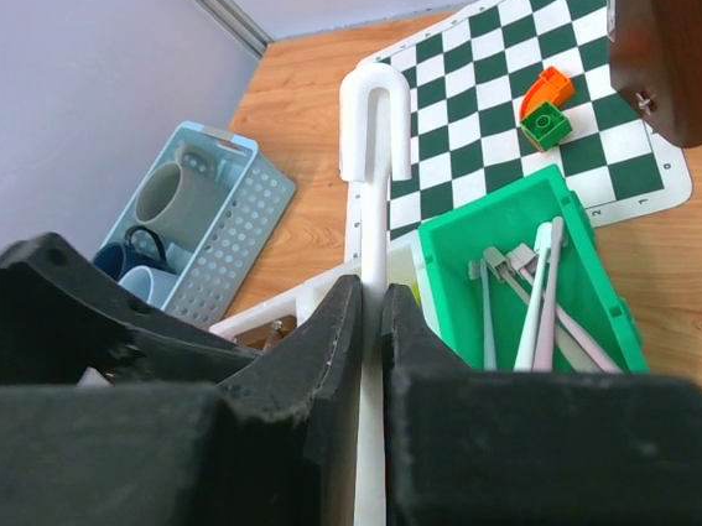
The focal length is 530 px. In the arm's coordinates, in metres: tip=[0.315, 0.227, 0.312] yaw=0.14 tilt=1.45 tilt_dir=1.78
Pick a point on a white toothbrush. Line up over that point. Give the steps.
White toothbrush: at (542, 241)
Where the gripper would land: (615, 444)
Error right in the picture ≈ -0.019 m
Error up in the picture ≈ 0.151 m
Picture right, in the arm's axes = (cos(yaw), sin(yaw)) = (cos(0.14), sin(0.14)) = (0.990, 0.140)
Picture up, in the arm's axes = (-sin(yaw), cos(yaw)) = (-0.140, 0.990)
Move = error right · picture right + error up · picture up = -0.019 · (0.990, 0.140) + 0.151 · (-0.140, 0.990) = (-0.040, 0.147) m
New position = tip + move = (0.315, 0.227) + (-0.040, 0.147) = (0.275, 0.374) m
Distance to move = √((-0.040)² + 0.147²) = 0.152 m
Lined up before the move (within 0.02 m)? 0.152 ≥ 0.02, so no
